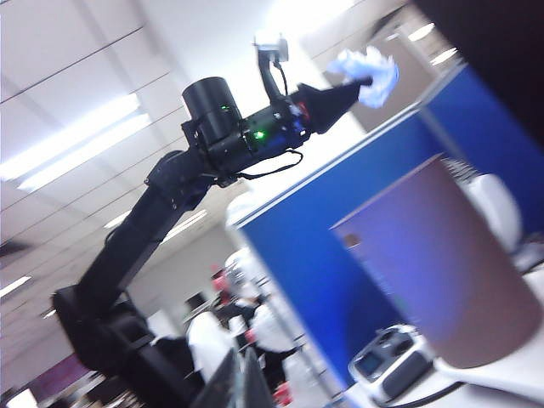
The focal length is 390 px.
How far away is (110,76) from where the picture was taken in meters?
2.439

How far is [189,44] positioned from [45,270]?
11.219ft

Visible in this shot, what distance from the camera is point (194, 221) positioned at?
4.981m

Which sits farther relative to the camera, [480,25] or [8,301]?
[8,301]

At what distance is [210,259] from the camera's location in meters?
4.882

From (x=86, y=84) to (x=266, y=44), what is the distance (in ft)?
7.682

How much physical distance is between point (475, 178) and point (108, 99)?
2.471 m

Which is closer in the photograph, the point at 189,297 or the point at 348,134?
the point at 348,134

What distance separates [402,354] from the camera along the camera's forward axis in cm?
70.2

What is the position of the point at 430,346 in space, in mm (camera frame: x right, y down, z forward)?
(213, 199, 539)

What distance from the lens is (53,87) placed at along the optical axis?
2.251 meters

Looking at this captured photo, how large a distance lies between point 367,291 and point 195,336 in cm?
212.3

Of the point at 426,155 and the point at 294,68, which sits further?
the point at 294,68

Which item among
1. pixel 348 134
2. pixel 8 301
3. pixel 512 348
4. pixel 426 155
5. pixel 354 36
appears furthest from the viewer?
pixel 8 301

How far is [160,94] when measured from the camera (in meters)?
2.867

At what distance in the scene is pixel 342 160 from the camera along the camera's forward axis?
0.960 meters

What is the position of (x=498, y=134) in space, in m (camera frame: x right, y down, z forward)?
(0.485, -0.149, 0.851)

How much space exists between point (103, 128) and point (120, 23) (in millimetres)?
870

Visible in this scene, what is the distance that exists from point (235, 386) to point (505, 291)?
51.1 centimetres

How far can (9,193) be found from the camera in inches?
112.54

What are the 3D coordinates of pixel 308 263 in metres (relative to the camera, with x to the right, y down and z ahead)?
(0.072, 0.141, 0.891)

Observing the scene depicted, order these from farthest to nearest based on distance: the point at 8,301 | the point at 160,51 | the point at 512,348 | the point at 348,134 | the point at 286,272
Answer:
the point at 8,301, the point at 160,51, the point at 348,134, the point at 286,272, the point at 512,348

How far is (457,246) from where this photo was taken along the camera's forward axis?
490 millimetres
